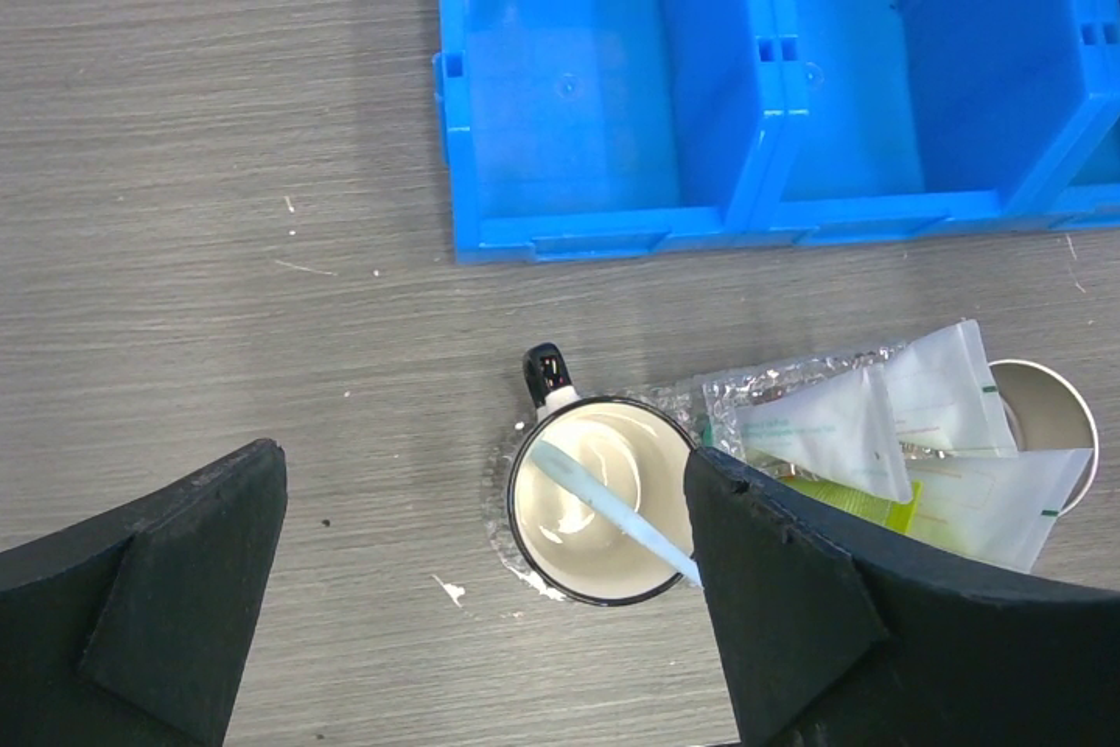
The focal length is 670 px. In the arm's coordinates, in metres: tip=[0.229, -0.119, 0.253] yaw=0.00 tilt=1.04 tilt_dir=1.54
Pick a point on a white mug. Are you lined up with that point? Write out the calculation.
White mug: pixel (581, 543)
Spot straight below the gripper: (467, 476)
Error right in the picture ≈ 0.049 m
Error up in the picture ≈ -0.031 m
Picture right, in the arm's axes = (cos(yaw), sin(yaw)) = (cos(0.00), sin(0.00)) = (1.000, 0.000)
Picture up, in the arm's axes = (-sin(yaw), cos(yaw)) = (0.000, 1.000)
Move = error right * picture right + error up * picture up = 0.049 * (1.000, 0.000) + (-0.031) * (0.000, 1.000) = (0.049, -0.031) m
New position = tip + move = (0.229, -0.119) + (0.049, -0.031) = (0.278, -0.150) m
Length of the move = sqrt(0.049^2 + (-0.031)^2) = 0.058 m
Lined up (within 0.02 m)? 0.058 >= 0.02, so no
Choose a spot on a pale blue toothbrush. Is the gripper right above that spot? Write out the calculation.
Pale blue toothbrush: pixel (609, 509)
Spot straight below the gripper: (467, 476)
Error right in the picture ≈ 0.059 m
Error up in the picture ≈ -0.016 m
Picture right, in the arm's axes = (cos(yaw), sin(yaw)) = (cos(0.00), sin(0.00)) = (1.000, 0.000)
Picture up, in the arm's axes = (-sin(yaw), cos(yaw)) = (0.000, 1.000)
Move = error right * picture right + error up * picture up = 0.059 * (1.000, 0.000) + (-0.016) * (0.000, 1.000) = (0.059, -0.016) m
New position = tip + move = (0.229, -0.119) + (0.059, -0.016) = (0.288, -0.135) m
Length of the move = sqrt(0.059^2 + (-0.016)^2) = 0.061 m
Lined up (within 0.02 m)? 0.061 >= 0.02, so no
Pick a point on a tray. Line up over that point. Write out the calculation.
Tray: pixel (769, 378)
Spot straight below the gripper: (467, 476)
Error right in the picture ≈ 0.137 m
Error up in the picture ≈ 0.042 m
Picture right, in the arm's axes = (cos(yaw), sin(yaw)) = (cos(0.00), sin(0.00)) = (1.000, 0.000)
Picture up, in the arm's axes = (-sin(yaw), cos(yaw)) = (0.000, 1.000)
Move = error right * picture right + error up * picture up = 0.137 * (1.000, 0.000) + 0.042 * (0.000, 1.000) = (0.137, 0.042) m
New position = tip + move = (0.229, -0.119) + (0.137, 0.042) = (0.366, -0.077) m
Length of the move = sqrt(0.137^2 + 0.042^2) = 0.143 m
Already lined up (within 0.02 m)? 0.143 >= 0.02, so no
